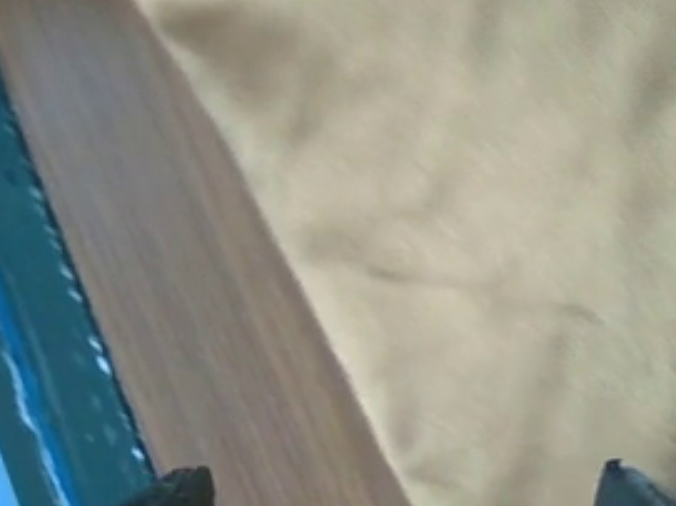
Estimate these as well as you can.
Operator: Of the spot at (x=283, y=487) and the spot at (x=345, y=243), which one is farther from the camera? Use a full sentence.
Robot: Ranking the spot at (x=345, y=243) and the spot at (x=283, y=487) by depth, the farther comes out as the spot at (x=283, y=487).
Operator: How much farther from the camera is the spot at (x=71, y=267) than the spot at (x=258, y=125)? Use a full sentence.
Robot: Subtracting the depth of the spot at (x=258, y=125) from that of the spot at (x=71, y=267) gives 98 mm.
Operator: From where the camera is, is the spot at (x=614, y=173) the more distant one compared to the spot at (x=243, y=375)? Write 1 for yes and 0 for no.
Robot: 0
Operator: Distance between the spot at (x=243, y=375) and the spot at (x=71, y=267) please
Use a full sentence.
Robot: The distance from the spot at (x=243, y=375) to the spot at (x=71, y=267) is 101 mm.
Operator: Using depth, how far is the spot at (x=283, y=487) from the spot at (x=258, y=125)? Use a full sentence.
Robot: The straight-line distance between the spot at (x=283, y=487) and the spot at (x=258, y=125) is 92 mm.
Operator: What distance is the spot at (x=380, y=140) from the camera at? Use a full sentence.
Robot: Measured from the camera, the spot at (x=380, y=140) is 203 mm away.
